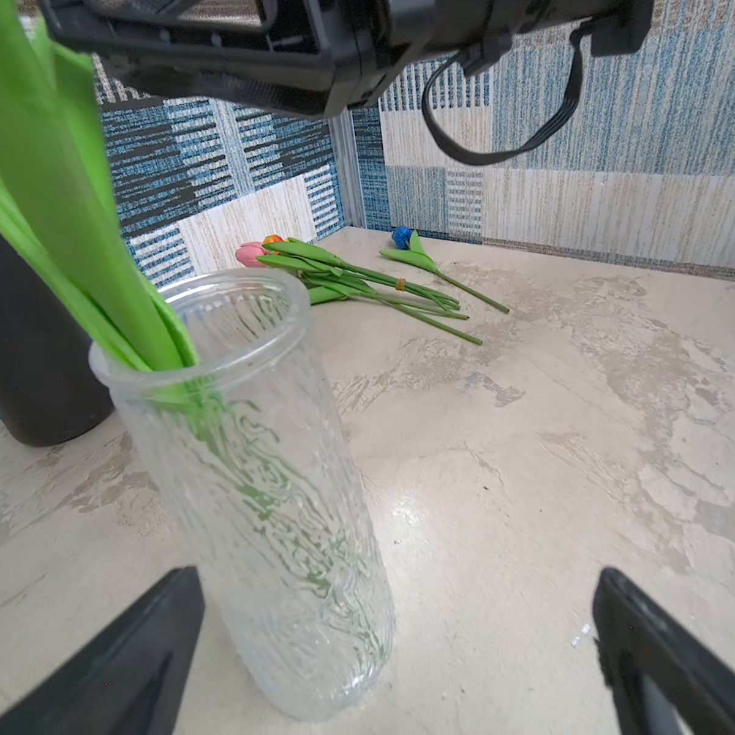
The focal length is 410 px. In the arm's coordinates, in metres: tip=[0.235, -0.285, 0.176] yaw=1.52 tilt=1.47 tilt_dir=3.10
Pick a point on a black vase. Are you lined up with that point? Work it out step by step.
Black vase: pixel (9, 330)
Spot straight below the gripper: below the image
Gap right in the image ≈ -0.323 m
Gap up in the image ≈ 0.252 m
Image right, in the arm's axes = (cos(yaw), sin(yaw)) = (cos(1.52), sin(1.52)) = (0.051, 0.999)
Image up, in the arm's axes = (-sin(yaw), cos(yaw)) = (-0.999, 0.051)
Move = gap right × image right + gap up × image up = -0.323 × (0.051, 0.999) + 0.252 × (-0.999, 0.051) = (-0.268, -0.310) m
New position = tip + move = (0.235, -0.285) + (-0.268, -0.310) = (-0.033, -0.595) m
Distance to move = √((-0.268)² + (-0.310)²) = 0.410 m
Lined up (within 0.02 m)? 0.410 ≥ 0.02, so no
